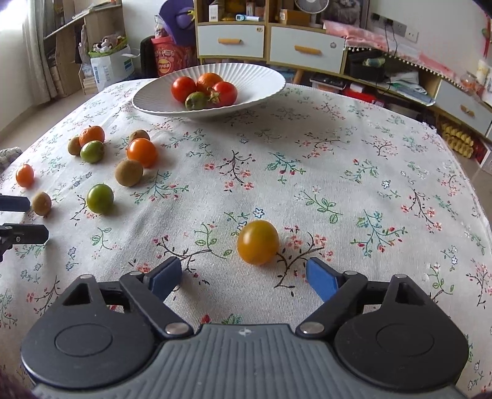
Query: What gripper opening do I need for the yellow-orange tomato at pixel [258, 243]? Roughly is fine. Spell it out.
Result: three centimetres
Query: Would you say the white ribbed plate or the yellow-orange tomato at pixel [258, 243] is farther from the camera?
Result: the white ribbed plate
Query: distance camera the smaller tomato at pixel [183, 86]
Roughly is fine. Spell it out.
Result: twenty-eight centimetres
